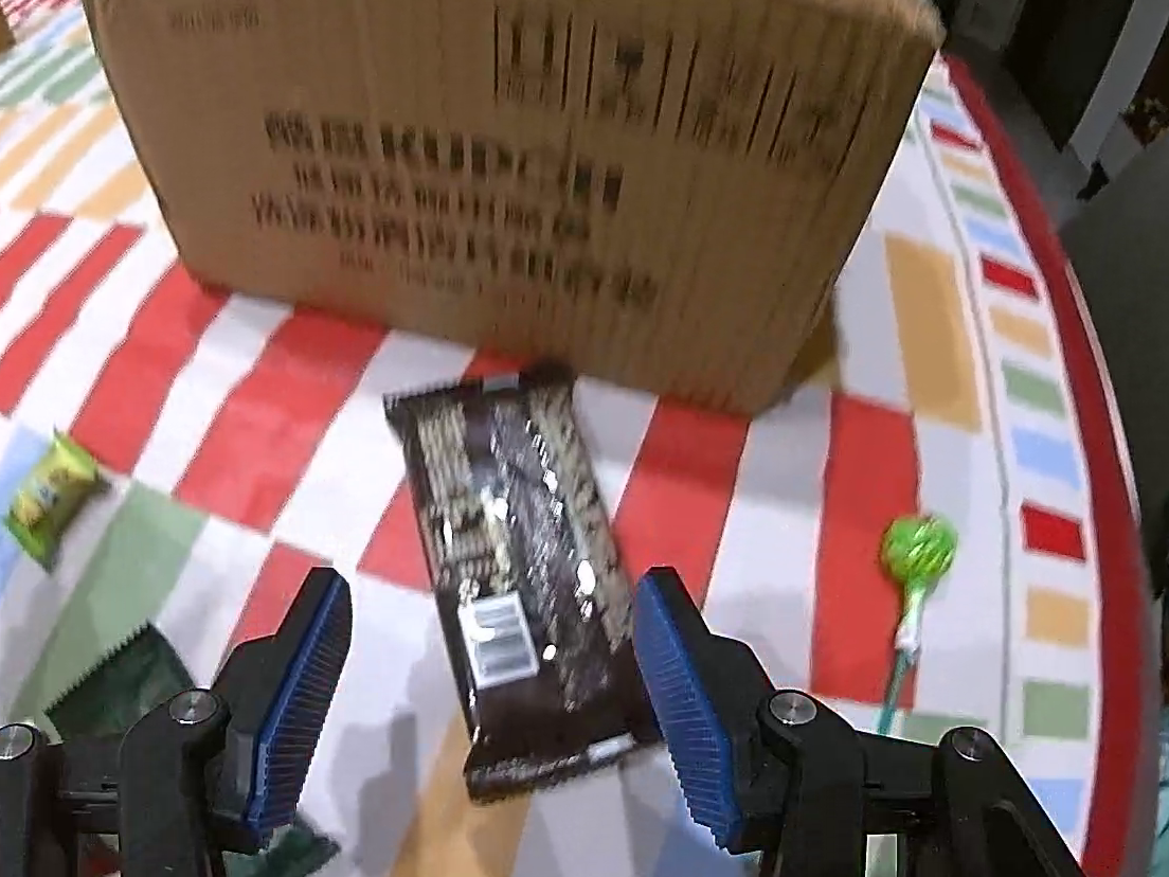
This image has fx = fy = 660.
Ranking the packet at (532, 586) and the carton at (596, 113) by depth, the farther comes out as the packet.
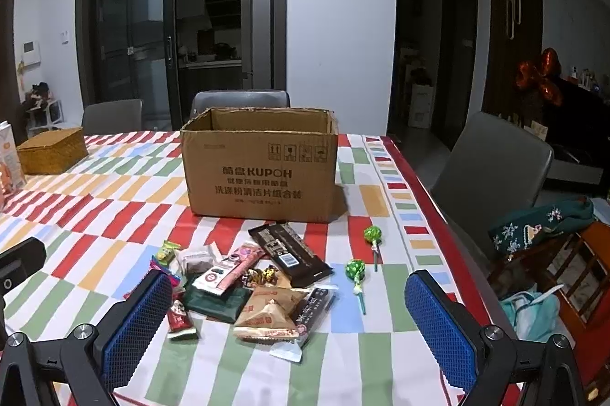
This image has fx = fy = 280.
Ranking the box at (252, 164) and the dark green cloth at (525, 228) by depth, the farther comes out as the dark green cloth.
